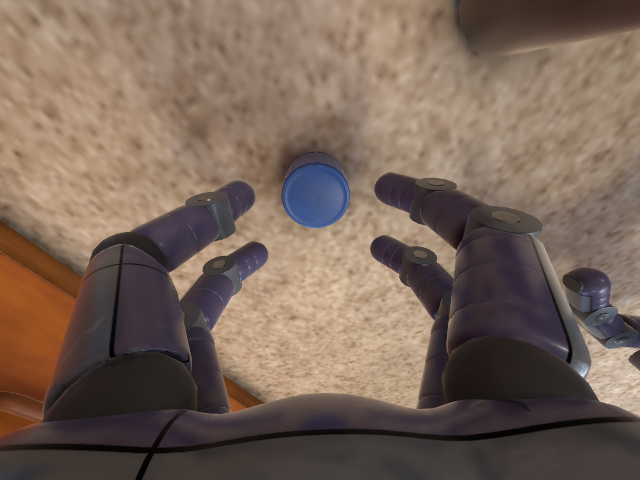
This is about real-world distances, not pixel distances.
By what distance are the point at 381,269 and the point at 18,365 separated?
351mm

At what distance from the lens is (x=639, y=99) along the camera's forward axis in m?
0.190

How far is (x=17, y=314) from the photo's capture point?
0.679 ft

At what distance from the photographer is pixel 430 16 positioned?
0.523 ft

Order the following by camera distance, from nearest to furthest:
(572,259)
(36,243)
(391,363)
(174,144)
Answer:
(174,144)
(36,243)
(572,259)
(391,363)

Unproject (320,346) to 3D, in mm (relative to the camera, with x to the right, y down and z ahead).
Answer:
(1, 168, 363)

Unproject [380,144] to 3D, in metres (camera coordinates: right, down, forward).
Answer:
(0.054, -0.085, 0.204)

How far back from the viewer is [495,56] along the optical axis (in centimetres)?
16.5

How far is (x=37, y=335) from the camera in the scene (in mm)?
213

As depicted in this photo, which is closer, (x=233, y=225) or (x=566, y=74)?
(x=233, y=225)

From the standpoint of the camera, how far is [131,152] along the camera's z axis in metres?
0.202

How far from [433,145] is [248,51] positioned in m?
0.167

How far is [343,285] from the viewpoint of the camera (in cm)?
29.4

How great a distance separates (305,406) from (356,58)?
0.212 meters

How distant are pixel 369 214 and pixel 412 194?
12.2cm

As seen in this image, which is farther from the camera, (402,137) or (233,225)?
(402,137)

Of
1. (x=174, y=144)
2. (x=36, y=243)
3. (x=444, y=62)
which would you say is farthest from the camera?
(x=36, y=243)

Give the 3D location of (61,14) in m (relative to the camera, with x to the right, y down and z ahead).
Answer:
(-0.174, -0.151, 0.154)

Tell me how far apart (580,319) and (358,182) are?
188 mm

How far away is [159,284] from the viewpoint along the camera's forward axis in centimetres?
6.4

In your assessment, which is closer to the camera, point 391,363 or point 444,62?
point 444,62

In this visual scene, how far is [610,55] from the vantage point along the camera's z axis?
0.174 metres

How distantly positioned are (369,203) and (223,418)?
219 millimetres
